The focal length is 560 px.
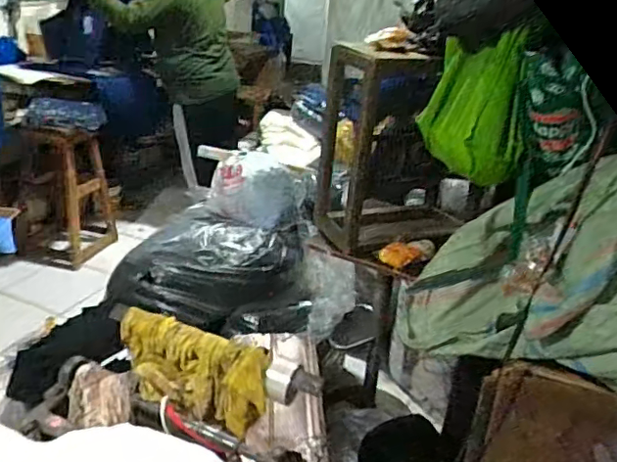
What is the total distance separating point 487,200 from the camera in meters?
1.509

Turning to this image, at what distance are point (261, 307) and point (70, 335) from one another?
59.7 centimetres

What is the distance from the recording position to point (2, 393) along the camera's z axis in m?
1.762

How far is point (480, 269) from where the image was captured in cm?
125.9

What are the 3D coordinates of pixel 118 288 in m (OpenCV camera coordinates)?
(-0.648, 0.195, 1.911)

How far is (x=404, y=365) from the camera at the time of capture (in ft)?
7.216

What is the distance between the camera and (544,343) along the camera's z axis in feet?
3.642

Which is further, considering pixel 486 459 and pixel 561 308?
pixel 486 459

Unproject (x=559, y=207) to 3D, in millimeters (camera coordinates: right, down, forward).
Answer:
(489, -47, 1092)

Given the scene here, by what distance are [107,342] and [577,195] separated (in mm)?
1343

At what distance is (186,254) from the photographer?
176.0cm

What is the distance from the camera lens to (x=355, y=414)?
2091 millimetres

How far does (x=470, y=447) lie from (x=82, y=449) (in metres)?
0.876

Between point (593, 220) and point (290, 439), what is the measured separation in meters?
0.797

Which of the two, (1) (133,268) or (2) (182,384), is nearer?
(2) (182,384)

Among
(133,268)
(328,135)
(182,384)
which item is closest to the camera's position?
(182,384)

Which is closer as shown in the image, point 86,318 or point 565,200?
point 565,200

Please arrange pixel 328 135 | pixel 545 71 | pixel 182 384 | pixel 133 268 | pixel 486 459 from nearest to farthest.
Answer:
pixel 545 71 < pixel 182 384 < pixel 486 459 < pixel 328 135 < pixel 133 268

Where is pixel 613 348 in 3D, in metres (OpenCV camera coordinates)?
(0.544, 0.211, 1.002)

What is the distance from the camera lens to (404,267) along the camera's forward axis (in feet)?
5.125

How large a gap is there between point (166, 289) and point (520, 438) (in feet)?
3.680

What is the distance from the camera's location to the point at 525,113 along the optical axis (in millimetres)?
1032

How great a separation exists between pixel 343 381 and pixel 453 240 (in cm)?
101.9
